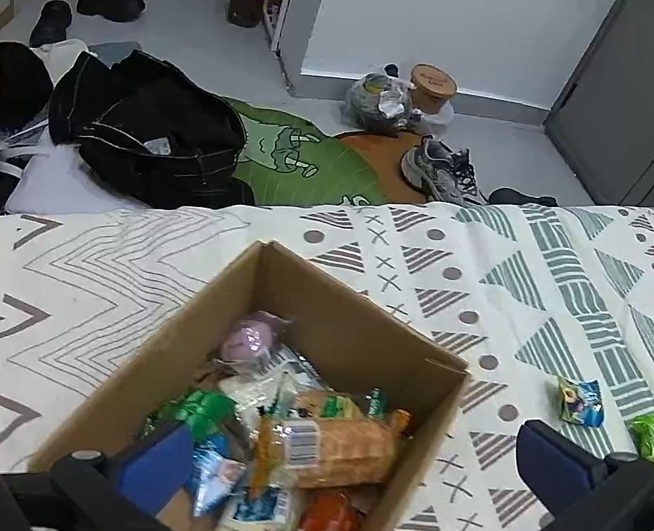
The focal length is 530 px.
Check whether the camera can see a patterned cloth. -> Yes
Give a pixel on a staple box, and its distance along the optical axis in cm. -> There isn't a staple box in this view.
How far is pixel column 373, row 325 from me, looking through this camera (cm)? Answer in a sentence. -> The camera's distance to pixel column 373, row 325 comes out to 31.3 cm.
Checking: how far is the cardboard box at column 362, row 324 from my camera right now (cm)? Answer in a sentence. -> In this image, the depth of the cardboard box at column 362, row 324 is roughly 31.7 cm.
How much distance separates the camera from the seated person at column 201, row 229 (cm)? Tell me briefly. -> The camera can't see the seated person from here.
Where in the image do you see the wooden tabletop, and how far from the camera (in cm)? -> This image doesn't seem to have a wooden tabletop in it.
